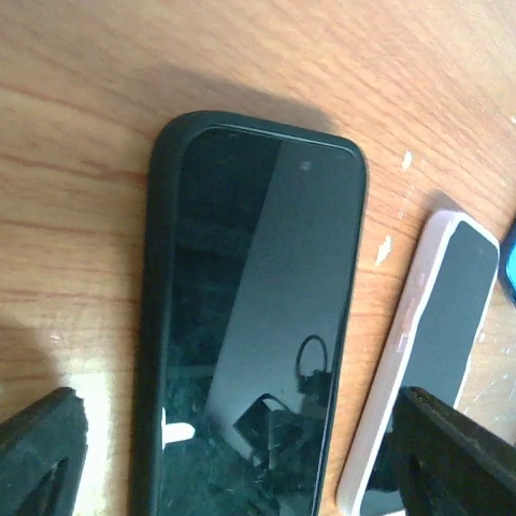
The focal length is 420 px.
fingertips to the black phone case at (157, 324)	2.8 cm.
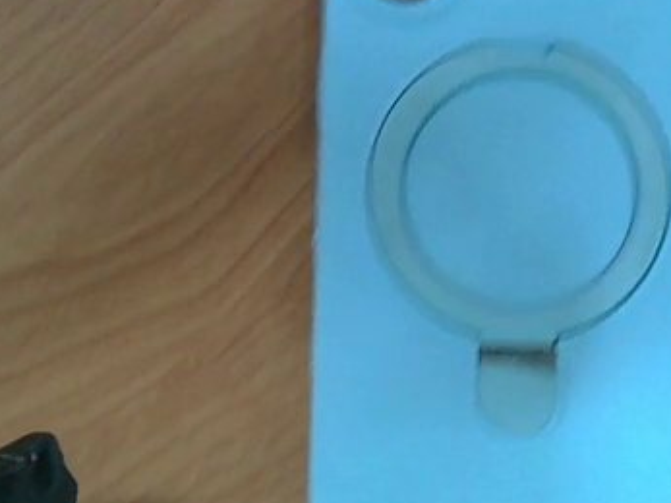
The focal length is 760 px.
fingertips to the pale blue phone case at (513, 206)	6.0 cm.
